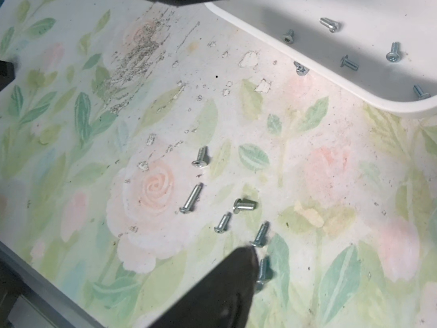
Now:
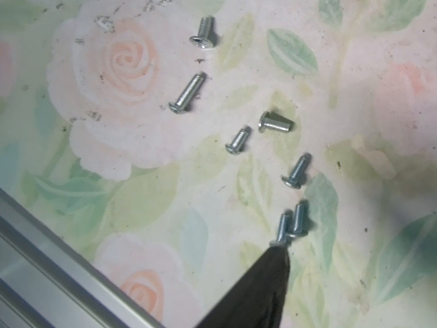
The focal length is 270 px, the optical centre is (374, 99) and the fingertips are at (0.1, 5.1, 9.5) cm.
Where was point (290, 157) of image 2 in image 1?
[256, 227]
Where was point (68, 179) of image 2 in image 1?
[114, 280]
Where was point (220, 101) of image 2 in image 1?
[211, 199]
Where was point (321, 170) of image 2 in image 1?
[276, 231]
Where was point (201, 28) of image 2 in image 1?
[199, 155]
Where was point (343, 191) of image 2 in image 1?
[292, 243]
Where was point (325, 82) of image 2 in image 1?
[274, 171]
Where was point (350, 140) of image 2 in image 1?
[292, 205]
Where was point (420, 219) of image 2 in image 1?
[343, 251]
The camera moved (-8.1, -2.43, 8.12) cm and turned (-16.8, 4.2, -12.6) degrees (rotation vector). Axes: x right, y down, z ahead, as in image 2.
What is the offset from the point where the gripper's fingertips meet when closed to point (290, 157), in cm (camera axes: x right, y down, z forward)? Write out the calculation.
Same point in image 1: (256, 227)
Lens distortion: small
Without the rotation = (256, 227) rotated by (16.8, -4.2, 12.6) degrees = (226, 114)
Parallax in x = 226 - 290 = -64 px
Pixels from centre = 226 - 374 = -148 px
Depth = (focal length * move right - pixels from centre * move ahead) / parallax = (270 * (-8.1) - (-148) * 8.12) / (-64) = (-2187 - (-1201.76)) / (-64) = -985.24 / (-64) = 15.4 cm
Right of the camera: about -4.8 cm
Down from the camera: about 3.1 cm
Offset = (right, down, depth) - fingertips = (-4.8, 3.1, 15.4) - (0.1, 5.1, 9.5) = (-4.9, -2.0, 5.9) cm
Would closing now pinch that exact spot? no
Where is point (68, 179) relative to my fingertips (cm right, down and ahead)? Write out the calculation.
Same point in image 1: (114, 280)
Lens distortion: small, but non-square pixels can throw off triangulation
Estimated depth: about 17.0 cm
Right of the camera: about -19.4 cm
Down from the camera: about 4.7 cm
Offset = (right, down, depth) - fingertips = (-19.4, 4.7, 17.0) - (0.1, 5.1, 9.5) = (-19.5, -0.4, 7.5) cm
Would closing now pinch that exact spot? no
